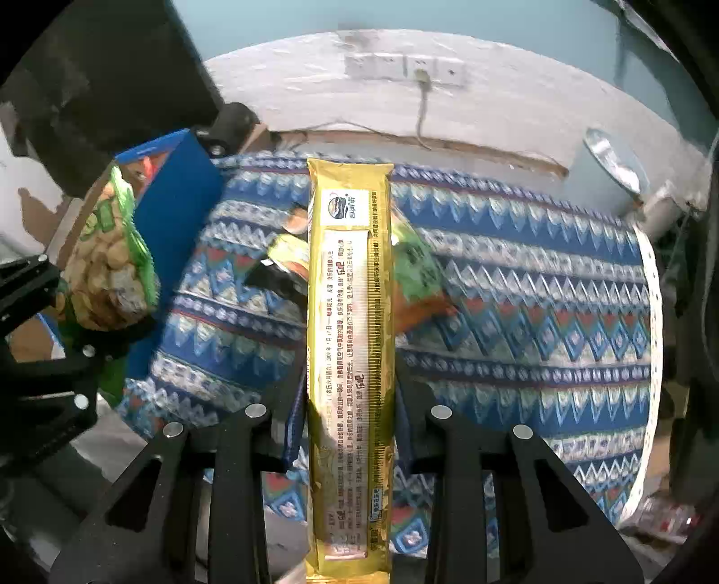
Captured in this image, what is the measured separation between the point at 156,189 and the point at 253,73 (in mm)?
744

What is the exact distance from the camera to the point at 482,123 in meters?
0.666

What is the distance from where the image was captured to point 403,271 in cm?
22.3

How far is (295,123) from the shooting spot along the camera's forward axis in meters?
0.872

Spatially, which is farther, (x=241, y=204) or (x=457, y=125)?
(x=457, y=125)

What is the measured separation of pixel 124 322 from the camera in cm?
9.1

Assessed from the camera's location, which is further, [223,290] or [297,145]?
[297,145]

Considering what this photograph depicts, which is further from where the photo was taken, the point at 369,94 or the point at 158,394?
the point at 369,94

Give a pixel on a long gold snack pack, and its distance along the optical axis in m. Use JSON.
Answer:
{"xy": [351, 342], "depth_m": 0.095}

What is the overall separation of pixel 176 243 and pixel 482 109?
0.839m

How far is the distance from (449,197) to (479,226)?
4.7 cm

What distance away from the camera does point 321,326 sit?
9.6 centimetres

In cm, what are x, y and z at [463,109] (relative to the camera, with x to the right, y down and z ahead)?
(34.2, -54.1, 64.7)

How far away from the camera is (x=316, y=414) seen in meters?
0.090

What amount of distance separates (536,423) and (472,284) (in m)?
0.161

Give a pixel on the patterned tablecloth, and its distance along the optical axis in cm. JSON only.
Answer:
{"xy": [517, 278], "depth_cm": 25.7}

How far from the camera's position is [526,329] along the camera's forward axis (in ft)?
0.787

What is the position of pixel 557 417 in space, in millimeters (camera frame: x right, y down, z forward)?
(209, 127, 198)

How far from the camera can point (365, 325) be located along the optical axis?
0.097 metres
